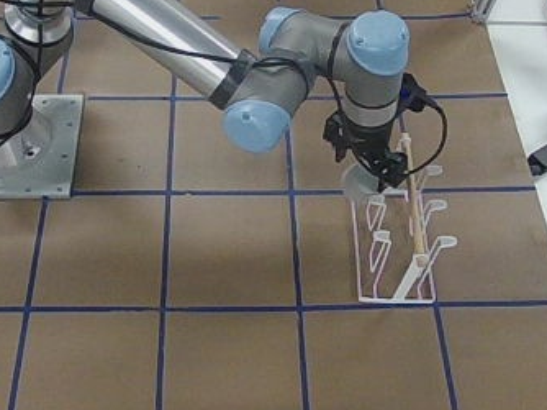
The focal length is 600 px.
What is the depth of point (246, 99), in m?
0.73
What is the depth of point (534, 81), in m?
1.41
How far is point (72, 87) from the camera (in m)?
1.31
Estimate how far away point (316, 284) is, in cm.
108.3
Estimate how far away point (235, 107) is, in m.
0.73
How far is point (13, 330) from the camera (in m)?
1.04
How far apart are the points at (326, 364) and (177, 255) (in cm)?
33.0
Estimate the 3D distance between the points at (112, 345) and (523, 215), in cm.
79.8
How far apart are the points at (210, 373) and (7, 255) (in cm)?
43.8
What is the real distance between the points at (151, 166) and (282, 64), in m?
0.51
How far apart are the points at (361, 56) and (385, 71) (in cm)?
3.8
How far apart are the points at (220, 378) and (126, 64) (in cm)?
73.1
